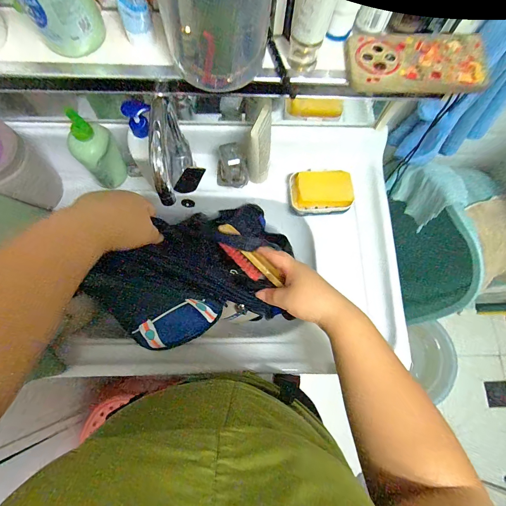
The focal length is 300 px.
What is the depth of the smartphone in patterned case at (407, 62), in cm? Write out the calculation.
Edge pixels: (345, 65), (486, 65)
True span ≈ 17.1 cm
Span in the image = 486 − 345 = 141 px
Distance from the camera = focal length × true span / span in the image = 300 × 17.1 / 141 = 36.4 cm
